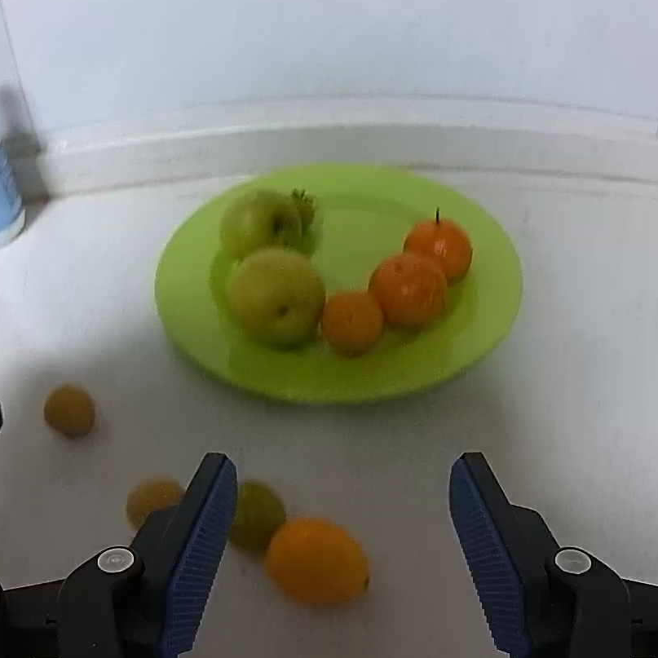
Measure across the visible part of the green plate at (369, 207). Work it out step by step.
True span: about 21.8 cm
Edges: (156, 283), (521, 283)
Apparent span = 521 - 156 = 365 px
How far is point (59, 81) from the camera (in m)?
0.35
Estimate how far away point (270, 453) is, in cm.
23.1
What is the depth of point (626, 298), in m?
0.30
